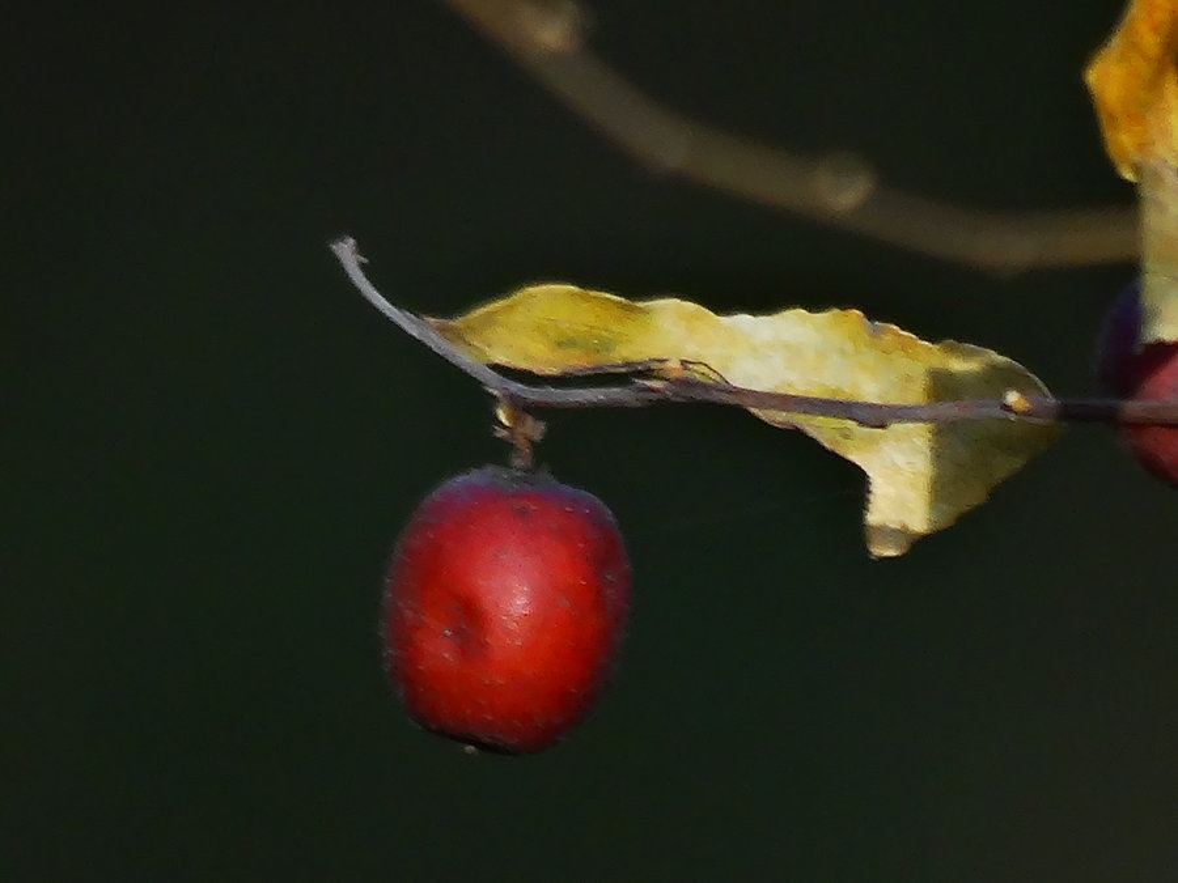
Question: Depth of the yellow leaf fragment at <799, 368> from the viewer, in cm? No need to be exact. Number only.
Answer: 9

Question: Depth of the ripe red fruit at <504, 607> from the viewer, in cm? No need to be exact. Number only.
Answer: 9

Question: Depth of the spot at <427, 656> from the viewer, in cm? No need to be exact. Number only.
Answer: 10

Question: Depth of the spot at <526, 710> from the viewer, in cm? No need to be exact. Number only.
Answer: 10

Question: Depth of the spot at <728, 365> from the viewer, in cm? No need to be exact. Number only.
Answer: 9

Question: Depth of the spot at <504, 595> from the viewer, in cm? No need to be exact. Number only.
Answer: 9

